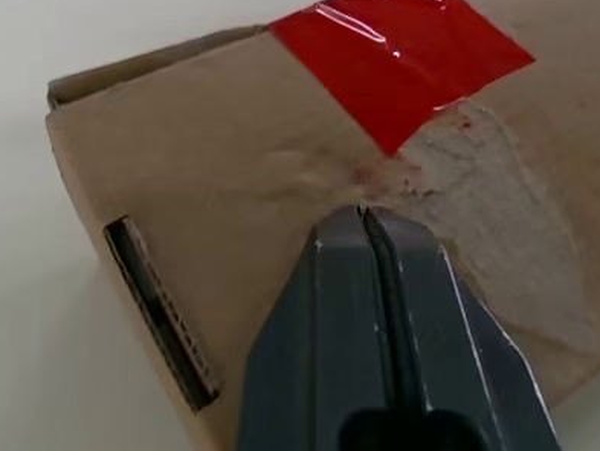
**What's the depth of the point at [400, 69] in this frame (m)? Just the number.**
0.125

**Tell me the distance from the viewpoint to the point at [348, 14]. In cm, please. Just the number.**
13.2

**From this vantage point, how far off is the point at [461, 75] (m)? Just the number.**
0.125

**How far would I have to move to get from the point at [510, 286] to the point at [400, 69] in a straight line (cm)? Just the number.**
5.0

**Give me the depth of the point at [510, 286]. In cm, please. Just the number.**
10.6

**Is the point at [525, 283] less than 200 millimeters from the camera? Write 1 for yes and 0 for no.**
1

